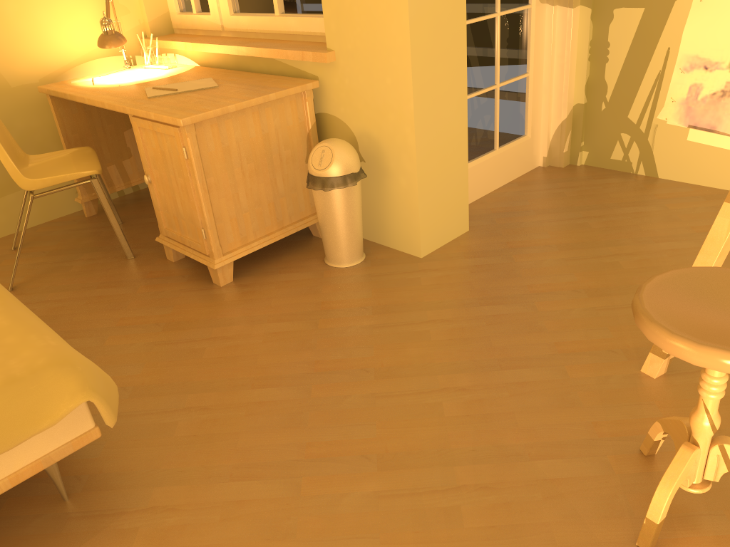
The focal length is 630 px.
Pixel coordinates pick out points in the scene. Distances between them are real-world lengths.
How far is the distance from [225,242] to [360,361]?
88 centimetres

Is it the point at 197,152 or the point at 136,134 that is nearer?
the point at 197,152

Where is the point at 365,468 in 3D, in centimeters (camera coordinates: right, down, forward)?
(0, 52, 168)

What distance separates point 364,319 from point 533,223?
3.48 ft

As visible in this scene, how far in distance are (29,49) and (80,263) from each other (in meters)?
1.17

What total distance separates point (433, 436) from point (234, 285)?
1.23 m

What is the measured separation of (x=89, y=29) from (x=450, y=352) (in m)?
2.69

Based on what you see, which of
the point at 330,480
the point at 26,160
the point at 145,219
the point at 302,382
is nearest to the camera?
the point at 330,480

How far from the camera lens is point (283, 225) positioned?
283 cm

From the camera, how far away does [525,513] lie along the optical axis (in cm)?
151

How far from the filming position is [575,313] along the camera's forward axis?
88.5 inches

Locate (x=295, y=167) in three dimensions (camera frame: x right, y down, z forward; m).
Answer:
(-0.31, -0.47, 2.79)

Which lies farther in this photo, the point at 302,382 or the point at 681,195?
the point at 681,195

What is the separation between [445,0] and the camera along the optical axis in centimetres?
238

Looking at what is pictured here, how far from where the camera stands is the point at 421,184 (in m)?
2.58

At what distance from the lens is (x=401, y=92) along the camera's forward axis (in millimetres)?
2436

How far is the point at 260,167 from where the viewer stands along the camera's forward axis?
8.71 feet

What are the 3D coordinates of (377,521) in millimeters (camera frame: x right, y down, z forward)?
(30, 600, 1528)

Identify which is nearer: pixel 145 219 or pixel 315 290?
pixel 315 290

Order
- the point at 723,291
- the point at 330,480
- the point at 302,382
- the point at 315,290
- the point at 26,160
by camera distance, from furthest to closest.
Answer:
the point at 26,160
the point at 315,290
the point at 302,382
the point at 330,480
the point at 723,291

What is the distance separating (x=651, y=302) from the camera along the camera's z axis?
1.27m

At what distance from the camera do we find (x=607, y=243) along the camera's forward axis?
269 cm

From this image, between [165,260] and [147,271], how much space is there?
0.12m
